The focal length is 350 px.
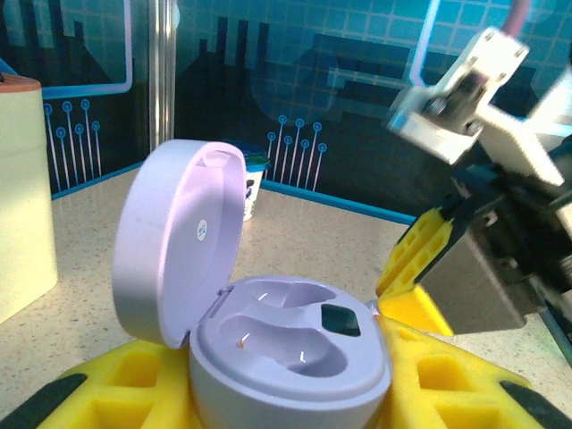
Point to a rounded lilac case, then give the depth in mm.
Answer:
[290, 344], 68 mm

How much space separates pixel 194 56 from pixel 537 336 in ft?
2.44

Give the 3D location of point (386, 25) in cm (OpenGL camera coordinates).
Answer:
(17.6, 32.9, -60.3)

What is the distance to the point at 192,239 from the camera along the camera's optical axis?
80 mm

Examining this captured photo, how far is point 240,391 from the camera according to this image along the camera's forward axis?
0.171ft

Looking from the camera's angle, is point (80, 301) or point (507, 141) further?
point (80, 301)

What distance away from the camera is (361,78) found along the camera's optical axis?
64.5 centimetres

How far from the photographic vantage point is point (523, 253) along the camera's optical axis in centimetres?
16.4

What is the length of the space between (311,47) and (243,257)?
42.7 centimetres

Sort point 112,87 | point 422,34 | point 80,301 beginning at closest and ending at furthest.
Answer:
point 80,301 < point 422,34 < point 112,87

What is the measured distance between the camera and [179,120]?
780 millimetres

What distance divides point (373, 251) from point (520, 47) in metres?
0.41

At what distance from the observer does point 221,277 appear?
0.09m

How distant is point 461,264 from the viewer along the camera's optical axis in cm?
16.5

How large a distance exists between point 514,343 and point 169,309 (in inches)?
17.48

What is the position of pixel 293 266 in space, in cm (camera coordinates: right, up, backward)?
(1.0, -7.0, -46.2)

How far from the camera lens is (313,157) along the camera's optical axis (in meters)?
0.73

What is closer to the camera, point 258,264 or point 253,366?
point 253,366
